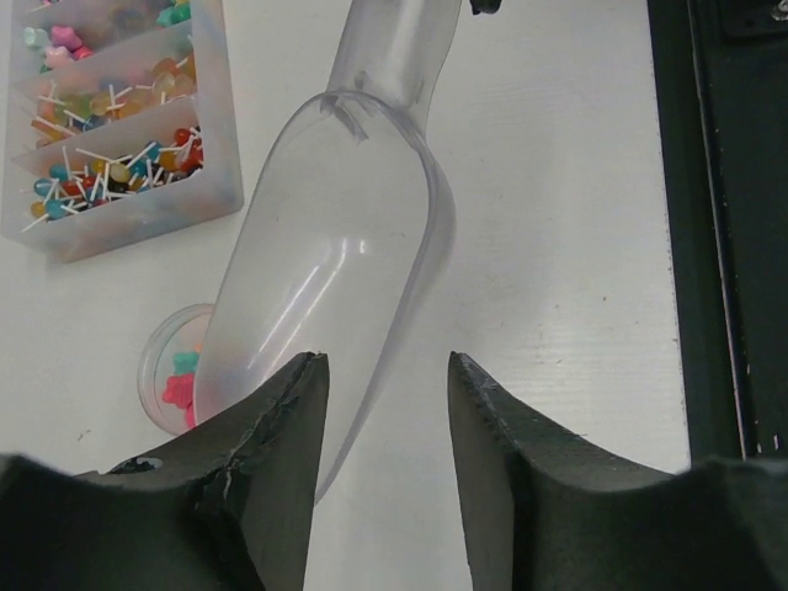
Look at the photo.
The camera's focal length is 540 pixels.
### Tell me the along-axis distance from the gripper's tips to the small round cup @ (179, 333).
15.4 cm

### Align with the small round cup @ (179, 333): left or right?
Left

